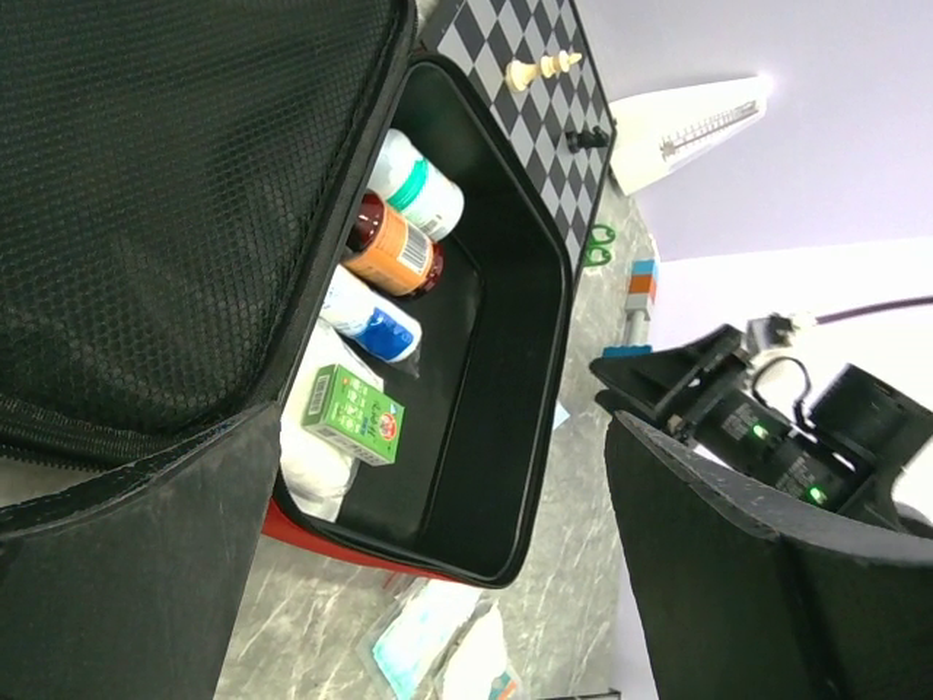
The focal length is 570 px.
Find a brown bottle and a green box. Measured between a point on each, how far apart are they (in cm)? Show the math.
Brown bottle: pixel (394, 255), depth ≈ 32.1 cm
Green box: pixel (347, 414), depth ≈ 29.7 cm
Difference across the image ≈ 8.9 cm
Depth difference = 32.1 - 29.7 = 2.4 cm
Distance = √(difference across the image² + depth difference²) = √(8.9² + 2.4²) = 9.2 cm
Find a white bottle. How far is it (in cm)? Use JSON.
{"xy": [406, 178], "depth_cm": 33.1}
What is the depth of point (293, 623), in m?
0.32
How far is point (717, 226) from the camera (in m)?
0.94
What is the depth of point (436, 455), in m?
0.42
